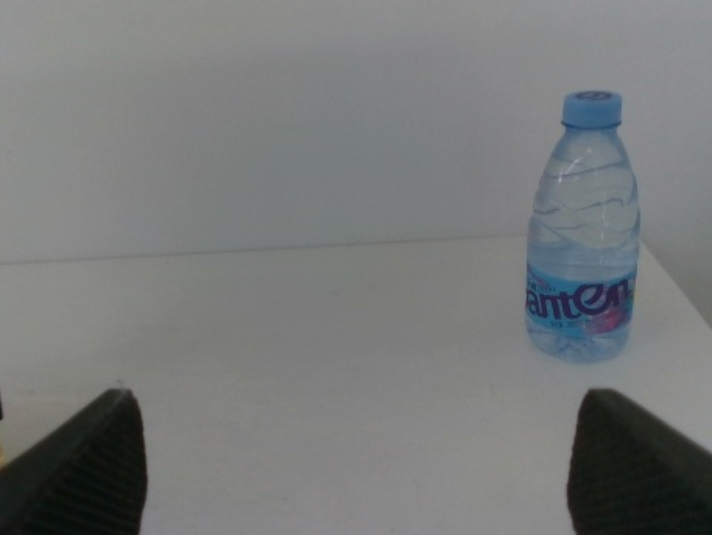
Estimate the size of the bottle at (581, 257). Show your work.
Real size ≈ 16.6 cm
Edge pixels: (576, 361), (591, 90)
Size in pixels = √((591 - 576)² + (361 - 90)²) = 271 px
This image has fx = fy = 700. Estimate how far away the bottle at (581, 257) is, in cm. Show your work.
Distance = focal length × real size / size in pixels = 700 × 16.6 / 271 = 42.9 cm
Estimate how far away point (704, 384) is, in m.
0.418
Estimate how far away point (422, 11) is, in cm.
54.7
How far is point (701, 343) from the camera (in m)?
0.456
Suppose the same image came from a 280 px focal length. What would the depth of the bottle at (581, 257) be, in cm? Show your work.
Distance = focal length × real size / size in pixels = 280 × 16.6 / 271 = 17.2 cm
